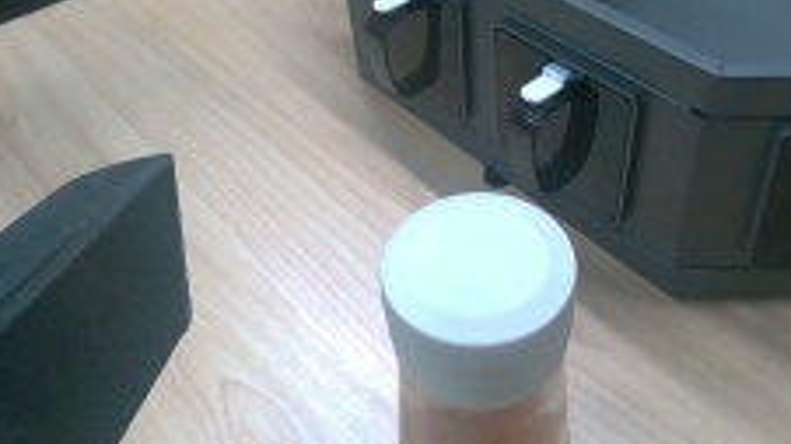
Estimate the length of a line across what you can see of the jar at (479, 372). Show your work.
Real span ≈ 5.1 cm
Edge pixels: (400, 372), (565, 372)
Span in the image = 565 - 400 = 165 px
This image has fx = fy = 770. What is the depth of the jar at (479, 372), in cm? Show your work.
Distance from the camera = focal length · real span / span in the image = 770 · 5.1 / 165 = 23.8 cm
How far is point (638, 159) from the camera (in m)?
0.340
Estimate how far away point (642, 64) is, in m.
0.309
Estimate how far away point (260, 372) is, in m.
0.363
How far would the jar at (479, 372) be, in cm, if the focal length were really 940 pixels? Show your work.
Distance from the camera = focal length · real span / span in the image = 940 · 5.1 / 165 = 29.1 cm
